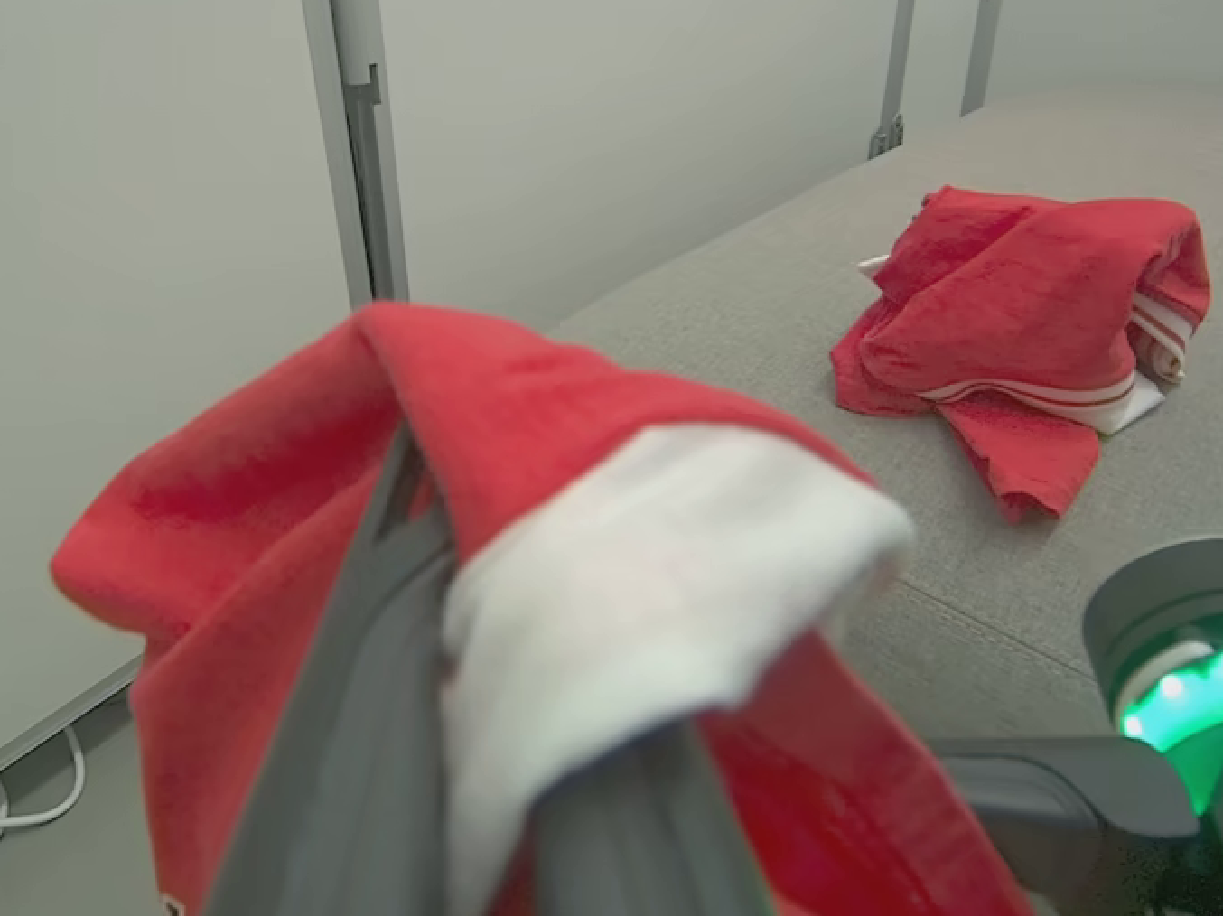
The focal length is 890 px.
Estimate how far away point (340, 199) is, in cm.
76.7
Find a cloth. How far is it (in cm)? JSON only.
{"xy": [1028, 322], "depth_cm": 42.4}
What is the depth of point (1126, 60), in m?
1.22
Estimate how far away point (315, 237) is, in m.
0.76
